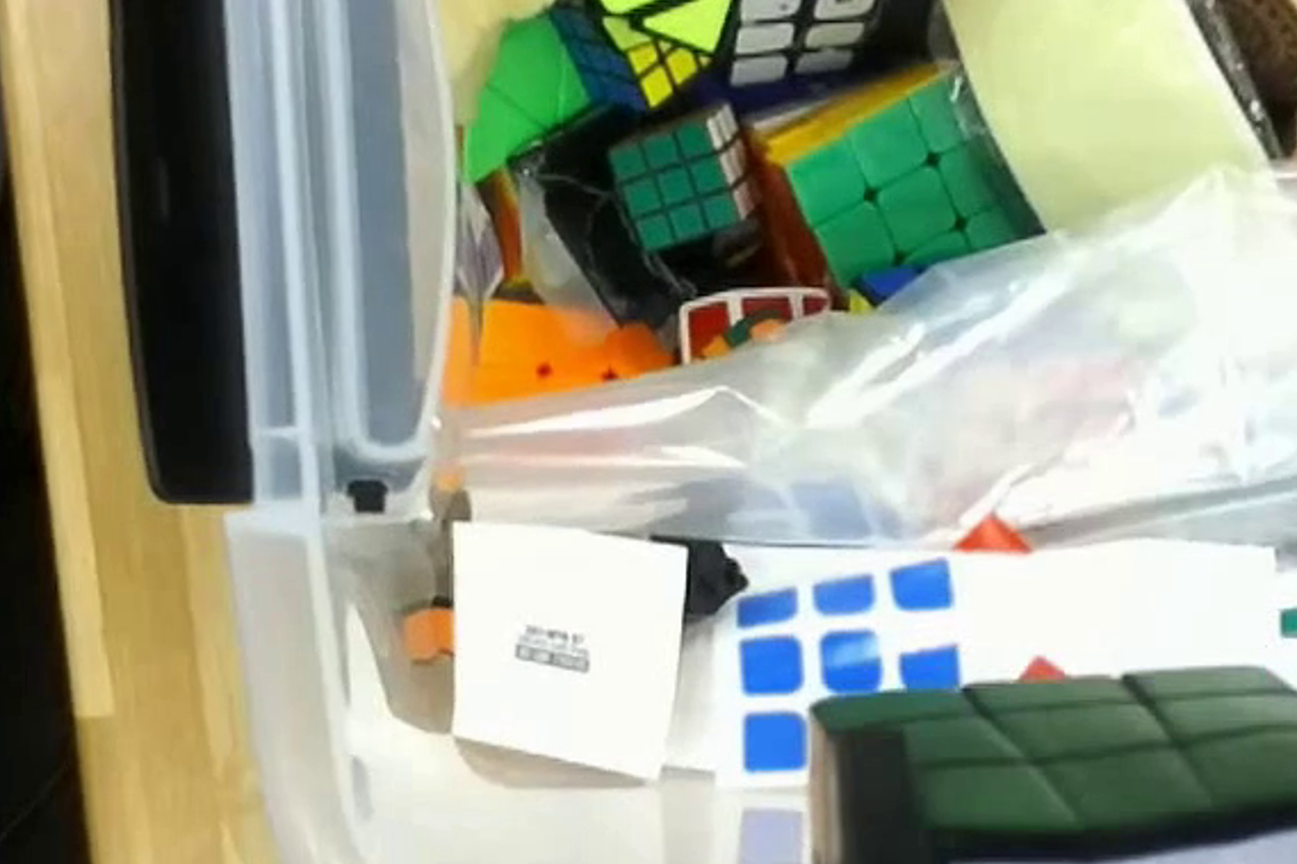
The green-faced cube seen at (680,165) has a width of 3.5 centimeters.
